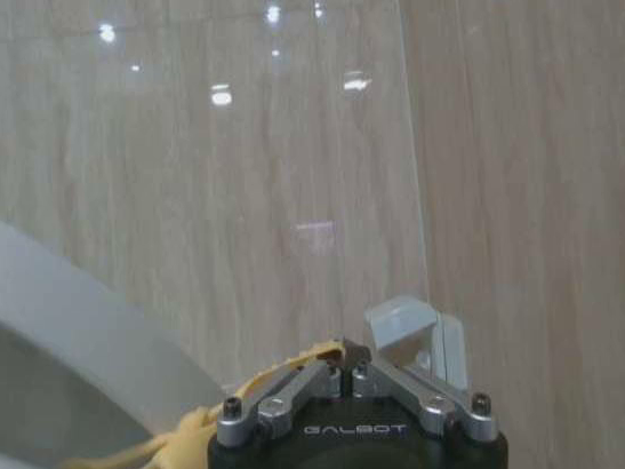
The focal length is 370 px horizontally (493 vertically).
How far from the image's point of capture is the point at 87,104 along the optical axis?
2.349 feet

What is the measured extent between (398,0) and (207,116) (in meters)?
0.409

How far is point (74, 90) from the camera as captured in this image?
0.716 meters

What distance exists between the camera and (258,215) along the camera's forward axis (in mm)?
703

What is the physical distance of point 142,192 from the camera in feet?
2.323

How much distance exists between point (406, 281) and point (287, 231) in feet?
0.765

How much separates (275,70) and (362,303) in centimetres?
37.2

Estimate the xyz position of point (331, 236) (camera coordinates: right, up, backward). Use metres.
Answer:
(0.037, -0.002, -0.698)

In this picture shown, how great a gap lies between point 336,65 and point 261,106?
6.20 inches

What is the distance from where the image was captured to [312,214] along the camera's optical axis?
701 millimetres

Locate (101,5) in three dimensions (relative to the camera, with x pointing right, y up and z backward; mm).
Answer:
(-400, 325, -728)

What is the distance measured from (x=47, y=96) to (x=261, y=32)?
404mm

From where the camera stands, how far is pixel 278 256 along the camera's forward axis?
69.8 centimetres

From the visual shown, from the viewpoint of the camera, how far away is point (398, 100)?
716mm

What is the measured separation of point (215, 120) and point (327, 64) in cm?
22.9

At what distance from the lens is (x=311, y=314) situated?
690mm

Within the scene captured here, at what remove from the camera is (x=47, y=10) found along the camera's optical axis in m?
0.721

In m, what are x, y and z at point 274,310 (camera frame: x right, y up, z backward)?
(-0.069, -0.106, -0.692)
